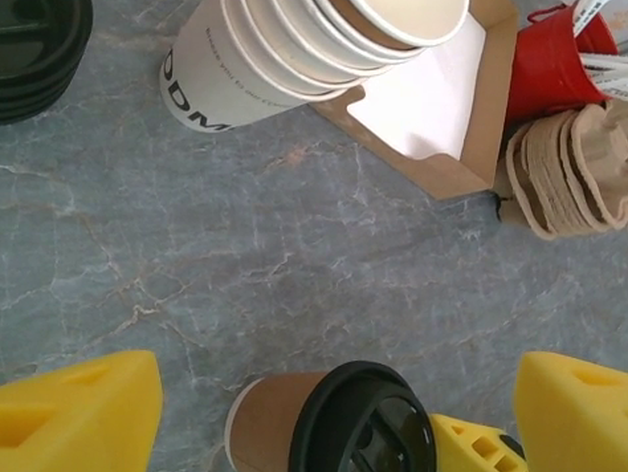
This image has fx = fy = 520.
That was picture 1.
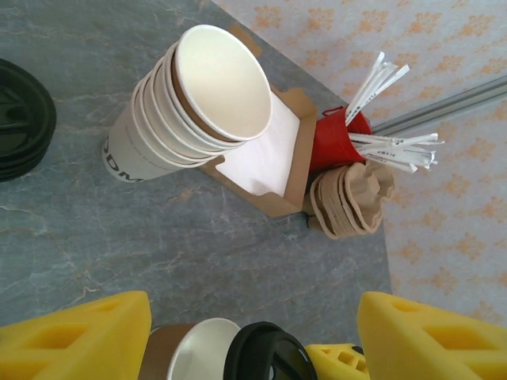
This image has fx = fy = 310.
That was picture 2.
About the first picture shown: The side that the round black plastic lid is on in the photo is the left.
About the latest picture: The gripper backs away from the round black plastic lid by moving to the right.
